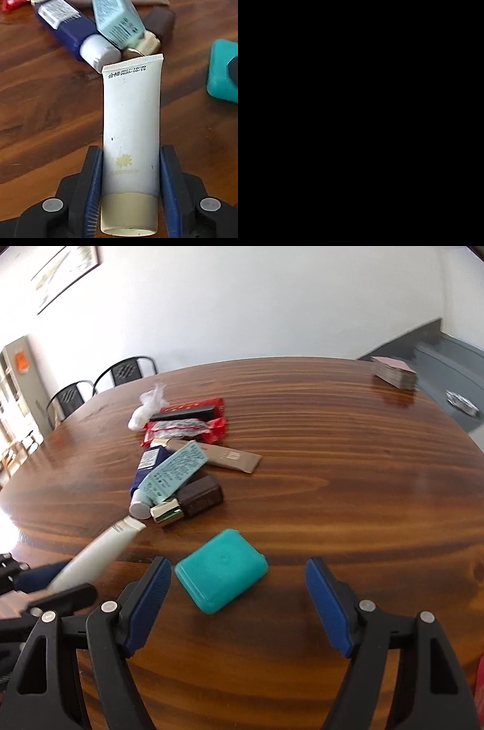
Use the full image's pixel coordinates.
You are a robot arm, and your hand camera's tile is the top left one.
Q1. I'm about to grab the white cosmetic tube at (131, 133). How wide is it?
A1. 2.4 centimetres

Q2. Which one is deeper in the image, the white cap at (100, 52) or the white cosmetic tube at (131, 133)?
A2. The white cap

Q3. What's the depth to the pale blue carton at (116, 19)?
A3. 17.2 centimetres

